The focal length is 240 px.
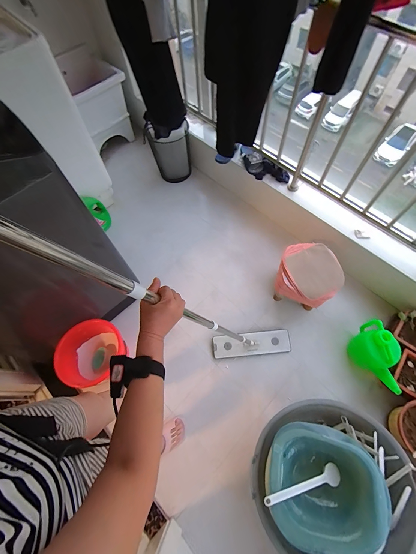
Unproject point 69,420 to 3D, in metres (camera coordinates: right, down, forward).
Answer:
(-0.327, 0.340, 0.586)

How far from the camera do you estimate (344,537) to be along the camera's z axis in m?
0.764

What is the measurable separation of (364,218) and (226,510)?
1.422 meters

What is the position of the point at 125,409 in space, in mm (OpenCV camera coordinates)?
(-126, 202, 377)

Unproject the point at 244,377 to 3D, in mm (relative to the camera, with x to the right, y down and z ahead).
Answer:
(182, 490, 1191)

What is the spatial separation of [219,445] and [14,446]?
3.420 feet

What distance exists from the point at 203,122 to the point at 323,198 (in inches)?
37.00

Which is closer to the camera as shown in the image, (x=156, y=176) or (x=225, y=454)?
(x=225, y=454)

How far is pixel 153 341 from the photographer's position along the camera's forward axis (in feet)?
1.463

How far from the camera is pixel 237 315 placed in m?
1.372

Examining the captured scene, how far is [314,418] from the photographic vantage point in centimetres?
105.2

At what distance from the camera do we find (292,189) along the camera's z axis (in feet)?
4.485

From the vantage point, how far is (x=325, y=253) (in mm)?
1175

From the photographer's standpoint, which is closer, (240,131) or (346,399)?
(240,131)

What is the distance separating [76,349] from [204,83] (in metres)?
1.574

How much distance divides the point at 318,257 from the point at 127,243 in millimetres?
1140

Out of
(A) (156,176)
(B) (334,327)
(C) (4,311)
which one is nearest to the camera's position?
(C) (4,311)

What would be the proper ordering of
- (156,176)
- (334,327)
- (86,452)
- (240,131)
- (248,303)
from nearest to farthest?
(86,452) < (240,131) < (334,327) < (248,303) < (156,176)

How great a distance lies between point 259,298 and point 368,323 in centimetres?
54.1

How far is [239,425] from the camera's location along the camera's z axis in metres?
1.117

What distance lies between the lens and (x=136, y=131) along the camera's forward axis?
181.5 centimetres

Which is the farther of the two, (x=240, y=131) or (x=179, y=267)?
(x=179, y=267)

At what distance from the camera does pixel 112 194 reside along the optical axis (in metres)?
1.593
